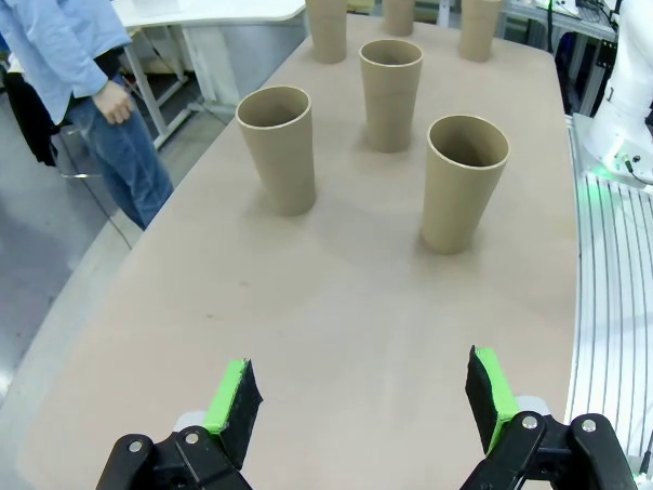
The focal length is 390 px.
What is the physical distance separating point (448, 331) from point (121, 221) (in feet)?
6.064

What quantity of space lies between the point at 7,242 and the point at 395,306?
2.440m

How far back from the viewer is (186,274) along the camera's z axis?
49.8 centimetres

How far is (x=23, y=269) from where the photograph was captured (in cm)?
169.5

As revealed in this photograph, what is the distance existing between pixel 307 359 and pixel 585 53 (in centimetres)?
239.9

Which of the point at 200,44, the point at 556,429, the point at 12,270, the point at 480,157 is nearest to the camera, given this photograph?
the point at 556,429

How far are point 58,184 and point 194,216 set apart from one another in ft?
7.099

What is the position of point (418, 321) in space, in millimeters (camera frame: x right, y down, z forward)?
(106, 88, 435)

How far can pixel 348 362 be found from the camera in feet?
1.355

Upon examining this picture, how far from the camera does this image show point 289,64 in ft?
2.634

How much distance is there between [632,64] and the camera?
56.7 cm

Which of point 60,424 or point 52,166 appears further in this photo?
point 52,166

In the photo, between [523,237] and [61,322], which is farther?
[61,322]

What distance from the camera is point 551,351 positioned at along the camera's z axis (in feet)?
1.293

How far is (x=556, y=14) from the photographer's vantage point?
138.4cm

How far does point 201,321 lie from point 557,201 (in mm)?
531

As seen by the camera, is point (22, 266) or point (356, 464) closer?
point (356, 464)

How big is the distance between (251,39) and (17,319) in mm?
1958

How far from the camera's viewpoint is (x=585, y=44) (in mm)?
1707

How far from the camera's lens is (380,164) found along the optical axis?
589 mm

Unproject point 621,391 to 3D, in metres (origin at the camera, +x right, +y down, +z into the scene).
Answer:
(0.470, 0.231, 0.468)

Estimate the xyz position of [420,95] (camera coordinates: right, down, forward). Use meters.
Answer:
(0.177, -0.283, 0.694)

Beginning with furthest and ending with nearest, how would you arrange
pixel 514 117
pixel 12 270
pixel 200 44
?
pixel 200 44 → pixel 12 270 → pixel 514 117
